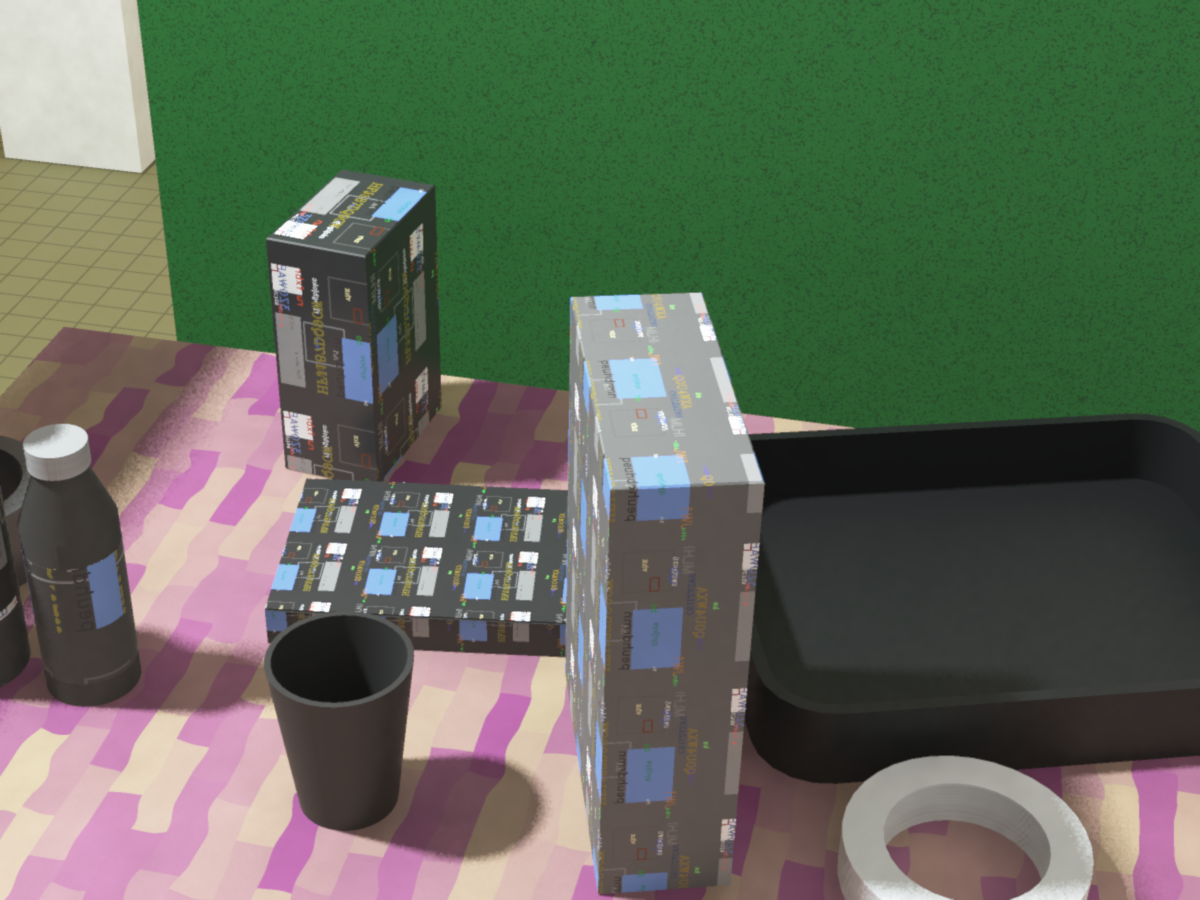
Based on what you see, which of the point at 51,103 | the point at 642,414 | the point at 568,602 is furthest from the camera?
the point at 51,103

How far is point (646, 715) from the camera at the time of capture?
802mm

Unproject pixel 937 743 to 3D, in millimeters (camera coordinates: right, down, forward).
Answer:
(165, 144, 918)

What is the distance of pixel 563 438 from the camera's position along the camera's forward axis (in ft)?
3.87

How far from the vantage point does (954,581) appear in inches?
41.69

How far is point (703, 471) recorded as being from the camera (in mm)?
747

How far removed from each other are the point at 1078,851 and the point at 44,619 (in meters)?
0.51

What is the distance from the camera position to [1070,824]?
0.87 metres

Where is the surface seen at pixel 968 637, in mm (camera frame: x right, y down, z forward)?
(200, 102, 1017)

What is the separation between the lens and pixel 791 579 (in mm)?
1057

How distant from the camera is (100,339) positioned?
1.27 m

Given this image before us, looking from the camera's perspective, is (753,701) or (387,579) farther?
(387,579)

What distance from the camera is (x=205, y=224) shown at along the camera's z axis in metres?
1.45

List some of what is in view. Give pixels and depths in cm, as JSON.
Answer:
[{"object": "box", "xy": [356, 325], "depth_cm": 106.9}, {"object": "bottle", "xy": [76, 572], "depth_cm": 91.4}]

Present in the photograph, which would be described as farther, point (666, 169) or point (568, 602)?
point (666, 169)

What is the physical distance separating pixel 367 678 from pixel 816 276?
583mm

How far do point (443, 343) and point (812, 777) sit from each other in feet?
2.08

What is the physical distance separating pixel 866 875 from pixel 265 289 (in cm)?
79.9
